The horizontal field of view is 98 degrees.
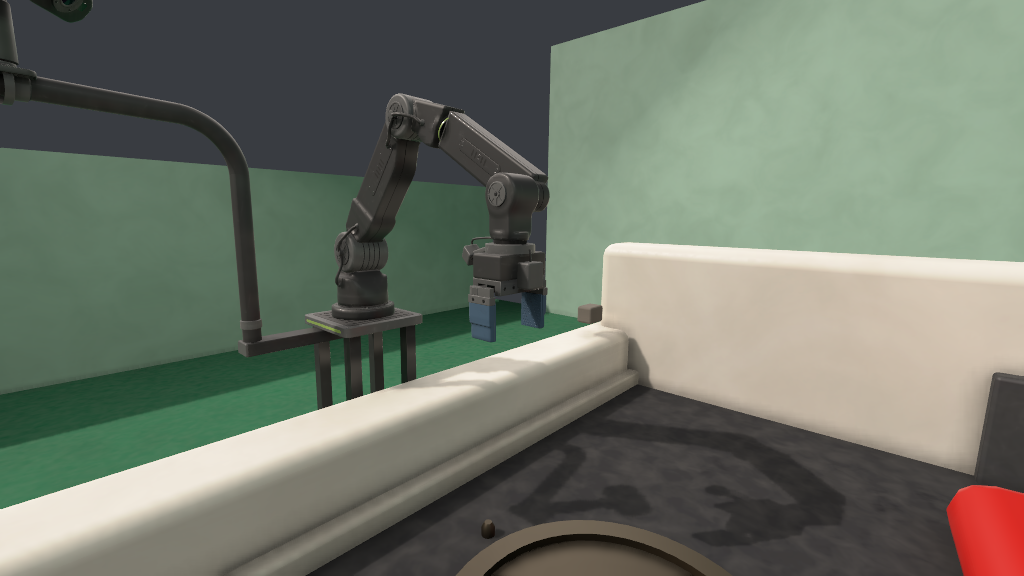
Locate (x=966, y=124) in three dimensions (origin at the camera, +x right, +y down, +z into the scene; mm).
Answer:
(2970, -1069, 2952)

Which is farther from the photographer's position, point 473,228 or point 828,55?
point 473,228

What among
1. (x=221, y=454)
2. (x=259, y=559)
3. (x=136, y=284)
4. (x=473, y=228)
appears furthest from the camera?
(x=473, y=228)

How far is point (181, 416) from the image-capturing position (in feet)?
8.317

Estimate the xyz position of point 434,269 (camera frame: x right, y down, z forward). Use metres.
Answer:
(-0.900, -0.215, 5.248)

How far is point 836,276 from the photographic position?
1.043 meters

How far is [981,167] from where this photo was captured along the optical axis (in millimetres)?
2928

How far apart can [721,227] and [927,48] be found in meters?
1.726

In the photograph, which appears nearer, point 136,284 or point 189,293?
point 136,284

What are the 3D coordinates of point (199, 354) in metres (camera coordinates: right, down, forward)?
(-2.477, 0.527, 3.579)

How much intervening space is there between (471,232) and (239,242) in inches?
190.04

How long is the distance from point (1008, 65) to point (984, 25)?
0.297 metres

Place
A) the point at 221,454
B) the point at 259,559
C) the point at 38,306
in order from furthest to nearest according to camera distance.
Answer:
the point at 38,306 → the point at 221,454 → the point at 259,559

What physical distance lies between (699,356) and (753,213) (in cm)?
309.8

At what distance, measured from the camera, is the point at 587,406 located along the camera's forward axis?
1190 mm

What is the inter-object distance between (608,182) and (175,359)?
414.2 cm

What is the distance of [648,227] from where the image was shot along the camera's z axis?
4.476 m

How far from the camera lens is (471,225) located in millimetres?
5605

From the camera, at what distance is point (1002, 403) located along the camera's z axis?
0.859m

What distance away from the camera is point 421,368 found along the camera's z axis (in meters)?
3.381

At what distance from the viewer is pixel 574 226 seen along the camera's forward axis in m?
5.052

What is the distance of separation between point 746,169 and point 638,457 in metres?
3.613

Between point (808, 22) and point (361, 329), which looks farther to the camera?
point (808, 22)
